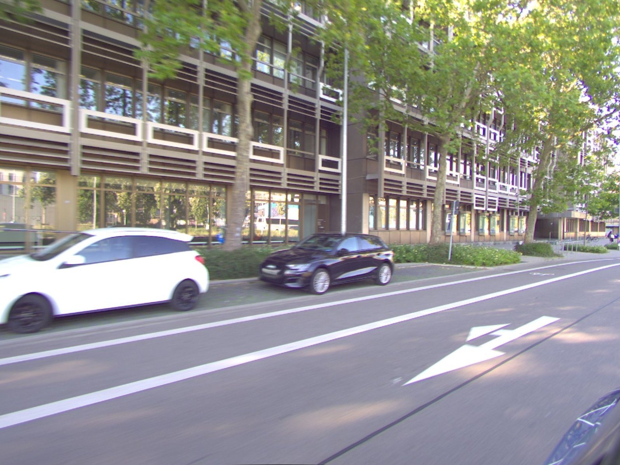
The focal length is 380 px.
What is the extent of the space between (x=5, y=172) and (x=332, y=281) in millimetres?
12353

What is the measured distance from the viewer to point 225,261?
10725 millimetres

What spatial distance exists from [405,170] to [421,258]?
25.5ft

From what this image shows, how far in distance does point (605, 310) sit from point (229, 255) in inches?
336

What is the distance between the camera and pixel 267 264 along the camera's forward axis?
937cm

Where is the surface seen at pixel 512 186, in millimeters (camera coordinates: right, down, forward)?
(18292, -4055, 36407)

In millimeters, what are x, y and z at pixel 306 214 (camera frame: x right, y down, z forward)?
(-252, -1161, 25769)

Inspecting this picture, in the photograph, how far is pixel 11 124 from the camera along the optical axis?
12518mm

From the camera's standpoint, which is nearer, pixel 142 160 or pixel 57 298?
pixel 57 298

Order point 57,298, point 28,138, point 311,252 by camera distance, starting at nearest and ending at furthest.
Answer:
point 57,298, point 311,252, point 28,138

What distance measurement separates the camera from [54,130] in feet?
44.0

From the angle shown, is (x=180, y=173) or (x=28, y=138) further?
(x=180, y=173)

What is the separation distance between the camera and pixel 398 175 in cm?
2320

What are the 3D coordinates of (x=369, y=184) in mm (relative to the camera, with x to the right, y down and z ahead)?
(3450, -2736, 22913)

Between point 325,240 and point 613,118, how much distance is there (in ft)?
60.4

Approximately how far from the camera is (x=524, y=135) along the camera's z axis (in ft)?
98.5

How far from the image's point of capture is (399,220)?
2554 centimetres

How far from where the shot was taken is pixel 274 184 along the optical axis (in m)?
19.6

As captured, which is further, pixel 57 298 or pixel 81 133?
pixel 81 133

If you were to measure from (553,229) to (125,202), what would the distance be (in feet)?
179

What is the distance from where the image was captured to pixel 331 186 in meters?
24.2

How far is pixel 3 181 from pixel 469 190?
2978cm

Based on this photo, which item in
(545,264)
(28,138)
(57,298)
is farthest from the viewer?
(545,264)
